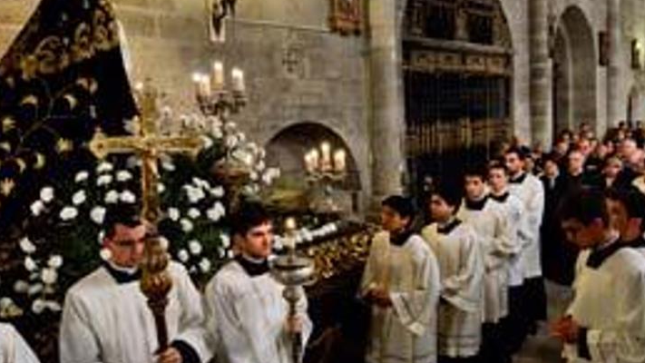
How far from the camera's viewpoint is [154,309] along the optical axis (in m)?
2.48

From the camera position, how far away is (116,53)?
4292 millimetres

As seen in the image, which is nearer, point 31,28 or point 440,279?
point 31,28

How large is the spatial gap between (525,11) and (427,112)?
173 inches

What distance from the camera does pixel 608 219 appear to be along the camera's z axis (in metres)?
3.76

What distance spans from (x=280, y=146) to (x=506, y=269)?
3084 mm

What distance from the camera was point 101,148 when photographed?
9.95 ft

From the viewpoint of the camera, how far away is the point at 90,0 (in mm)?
4299

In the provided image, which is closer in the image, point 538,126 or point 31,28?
point 31,28

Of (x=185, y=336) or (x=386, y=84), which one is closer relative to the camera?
(x=185, y=336)

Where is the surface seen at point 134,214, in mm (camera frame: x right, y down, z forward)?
(-856, 151, 3220)

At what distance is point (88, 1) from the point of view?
4.30 m

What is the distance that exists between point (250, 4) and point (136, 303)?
464cm

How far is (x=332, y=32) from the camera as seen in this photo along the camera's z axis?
8417 mm

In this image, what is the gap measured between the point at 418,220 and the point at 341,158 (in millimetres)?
3347

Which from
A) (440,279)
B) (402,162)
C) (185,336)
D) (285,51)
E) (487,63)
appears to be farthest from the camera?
(487,63)

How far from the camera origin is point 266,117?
750 centimetres

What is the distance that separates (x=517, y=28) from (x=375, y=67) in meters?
5.41

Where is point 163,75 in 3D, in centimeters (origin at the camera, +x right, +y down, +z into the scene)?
(-142, -95, 636)

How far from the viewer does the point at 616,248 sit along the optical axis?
3.77m

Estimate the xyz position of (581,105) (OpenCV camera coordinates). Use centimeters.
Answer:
(619, -181, 1720)

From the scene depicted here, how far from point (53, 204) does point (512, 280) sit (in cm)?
453

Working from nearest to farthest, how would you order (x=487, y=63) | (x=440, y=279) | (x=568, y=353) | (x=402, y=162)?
(x=568, y=353) < (x=440, y=279) < (x=402, y=162) < (x=487, y=63)
